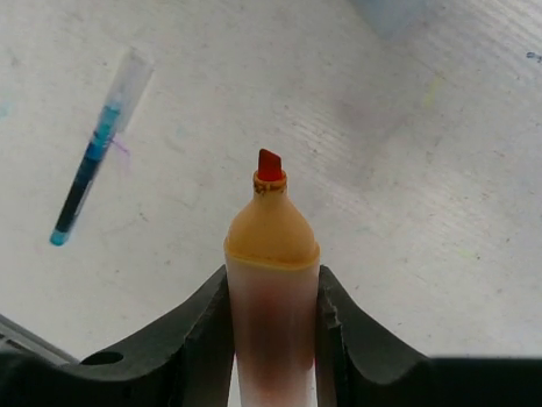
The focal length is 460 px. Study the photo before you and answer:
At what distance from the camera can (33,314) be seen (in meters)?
0.35

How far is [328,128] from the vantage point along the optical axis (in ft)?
0.77

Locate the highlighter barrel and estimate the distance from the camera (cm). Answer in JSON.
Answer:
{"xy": [271, 335], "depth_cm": 12.8}

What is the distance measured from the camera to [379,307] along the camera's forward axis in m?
0.27

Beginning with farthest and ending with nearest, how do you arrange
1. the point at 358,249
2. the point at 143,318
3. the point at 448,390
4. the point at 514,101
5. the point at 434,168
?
the point at 143,318 > the point at 358,249 > the point at 434,168 > the point at 514,101 > the point at 448,390

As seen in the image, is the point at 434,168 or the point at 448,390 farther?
the point at 434,168

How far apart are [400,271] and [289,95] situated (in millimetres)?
115

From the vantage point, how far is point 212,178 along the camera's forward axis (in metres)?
0.26

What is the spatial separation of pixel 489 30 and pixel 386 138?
65 millimetres

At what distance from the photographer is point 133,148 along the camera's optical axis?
0.27 metres

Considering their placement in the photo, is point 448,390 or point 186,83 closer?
point 448,390

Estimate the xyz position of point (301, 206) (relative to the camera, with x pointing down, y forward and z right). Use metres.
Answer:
(0.002, 0.255, 0.017)

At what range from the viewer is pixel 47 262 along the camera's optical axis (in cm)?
32.8

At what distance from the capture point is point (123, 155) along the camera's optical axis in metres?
0.27

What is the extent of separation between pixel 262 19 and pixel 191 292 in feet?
0.57

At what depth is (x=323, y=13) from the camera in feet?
0.70

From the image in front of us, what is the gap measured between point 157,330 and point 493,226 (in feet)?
0.64

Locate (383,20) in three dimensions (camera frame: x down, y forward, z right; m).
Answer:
(-0.083, 0.207, 0.051)
